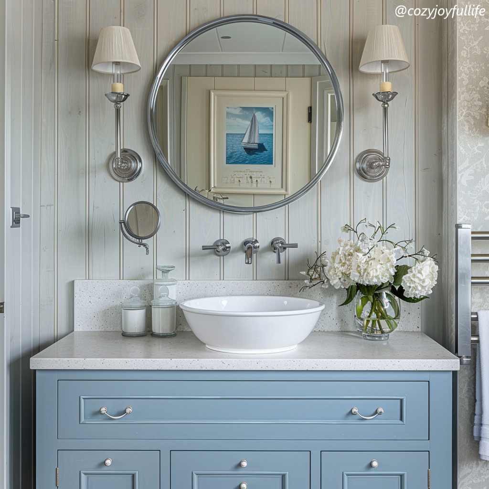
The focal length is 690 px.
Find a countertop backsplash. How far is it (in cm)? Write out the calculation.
Position in the image: (113, 292)
Opposite edges: (74, 297), (419, 304)
Size in the image = √((419 - 74)² + (304 - 297)²) = 345 px
True size ≈ 111.1 cm
Distance from the camera = focal length · true size / size in the image = 690 · 111.1 / 345 = 222.2 cm
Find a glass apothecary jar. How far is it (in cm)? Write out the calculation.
Position in the image: (163, 314)
Opposite edges: (163, 285), (163, 337)
Size in the image = 337 - 285 = 52 px
True size ≈ 16.1 cm
Distance from the camera = focal length · true size / size in the image = 690 · 16.1 / 52 = 213.6 cm
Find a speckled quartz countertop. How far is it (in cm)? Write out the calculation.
Position in the image: (212, 360)
Opposite edges: (36, 354), (455, 357)
Size in the image = √((455 - 36)² + (357 - 354)²) = 419 px
True size ≈ 116.3 cm
Distance from the camera = focal length · true size / size in the image = 690 · 116.3 / 419 = 191.5 cm
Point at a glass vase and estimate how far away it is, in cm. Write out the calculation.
Position in the image: (377, 314)
Opposite edges: (371, 340), (382, 291)
Size in the image = √((382 - 371)² + (340 - 291)²) = 50 px
True size ≈ 15.0 cm
Distance from the camera = focal length · true size / size in the image = 690 · 15.0 / 50 = 207.0 cm
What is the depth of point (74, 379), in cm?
186.2
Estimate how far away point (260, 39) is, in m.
2.207
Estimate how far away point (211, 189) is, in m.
2.220
